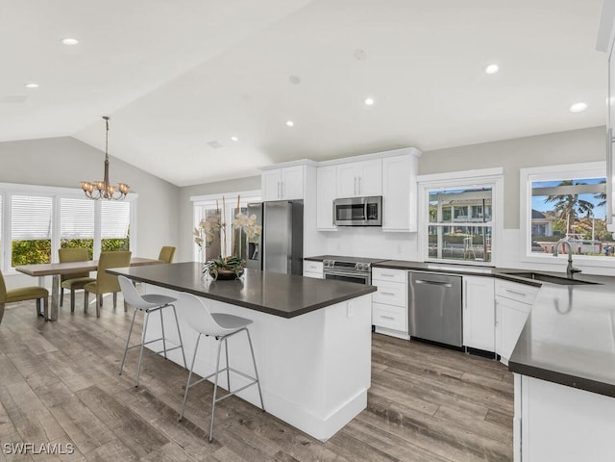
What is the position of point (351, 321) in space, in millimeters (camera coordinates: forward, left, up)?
(2410, -317, -659)

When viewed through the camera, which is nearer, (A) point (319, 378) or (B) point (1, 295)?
(A) point (319, 378)

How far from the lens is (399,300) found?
4.05 meters

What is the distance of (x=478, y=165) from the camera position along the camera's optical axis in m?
4.12

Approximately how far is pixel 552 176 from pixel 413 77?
6.24ft

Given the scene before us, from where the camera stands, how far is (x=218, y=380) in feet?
9.18

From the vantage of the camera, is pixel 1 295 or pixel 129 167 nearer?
pixel 1 295

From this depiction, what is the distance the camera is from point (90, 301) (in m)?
5.94

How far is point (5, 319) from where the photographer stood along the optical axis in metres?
4.84

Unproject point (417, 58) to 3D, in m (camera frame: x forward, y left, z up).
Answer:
(3.08, -1.02, 1.60)

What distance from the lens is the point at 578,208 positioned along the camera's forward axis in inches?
142

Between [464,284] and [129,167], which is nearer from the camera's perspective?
[464,284]

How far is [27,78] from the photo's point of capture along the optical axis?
3203 mm

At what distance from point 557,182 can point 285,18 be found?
3337 mm

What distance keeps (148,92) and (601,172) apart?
5.50 meters

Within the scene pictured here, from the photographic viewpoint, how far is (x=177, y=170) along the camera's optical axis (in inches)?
292

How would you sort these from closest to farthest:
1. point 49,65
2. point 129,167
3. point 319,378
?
point 319,378 < point 49,65 < point 129,167

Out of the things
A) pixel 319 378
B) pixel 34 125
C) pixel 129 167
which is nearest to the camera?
pixel 319 378

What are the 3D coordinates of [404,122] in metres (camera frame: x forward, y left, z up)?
(4.07, -1.18, 1.33)

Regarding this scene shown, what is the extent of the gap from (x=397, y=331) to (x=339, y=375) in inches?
80.1

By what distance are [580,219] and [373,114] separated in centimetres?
256

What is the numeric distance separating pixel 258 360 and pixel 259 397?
0.26 metres

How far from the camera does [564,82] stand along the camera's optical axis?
2.97 meters
